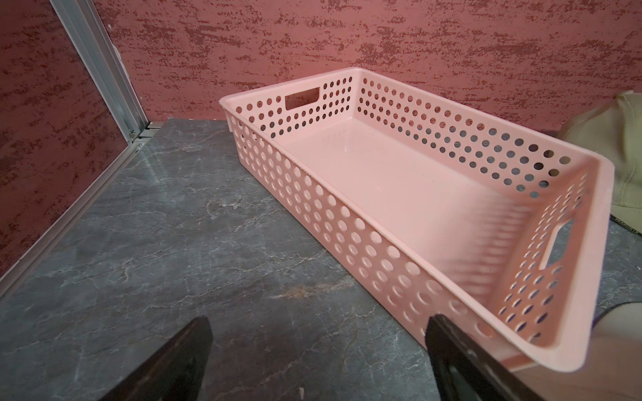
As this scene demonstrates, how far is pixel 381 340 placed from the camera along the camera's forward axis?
0.175 m

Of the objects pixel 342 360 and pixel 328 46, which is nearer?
pixel 342 360

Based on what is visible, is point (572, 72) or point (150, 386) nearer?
point (150, 386)

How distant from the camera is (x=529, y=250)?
21.2 cm

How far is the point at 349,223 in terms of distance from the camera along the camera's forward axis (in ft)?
0.557

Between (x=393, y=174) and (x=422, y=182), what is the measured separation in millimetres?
39

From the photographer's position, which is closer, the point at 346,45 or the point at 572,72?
the point at 346,45

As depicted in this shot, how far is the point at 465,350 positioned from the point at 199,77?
1.537 ft

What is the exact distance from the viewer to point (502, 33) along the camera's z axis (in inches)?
14.52

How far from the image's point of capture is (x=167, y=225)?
23.9cm

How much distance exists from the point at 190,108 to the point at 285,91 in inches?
8.76

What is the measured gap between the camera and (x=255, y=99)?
28.7 centimetres

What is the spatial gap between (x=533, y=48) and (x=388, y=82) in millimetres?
270

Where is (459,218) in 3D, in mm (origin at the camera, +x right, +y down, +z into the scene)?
(165, 21, 263)

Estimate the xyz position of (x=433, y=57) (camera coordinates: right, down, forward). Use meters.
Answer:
(0.198, -0.228, 0.387)

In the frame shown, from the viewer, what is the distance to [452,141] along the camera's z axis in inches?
12.46

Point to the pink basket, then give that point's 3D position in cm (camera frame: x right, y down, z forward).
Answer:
(430, 194), at (14.4, -0.6, 28.9)

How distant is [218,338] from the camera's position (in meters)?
0.170
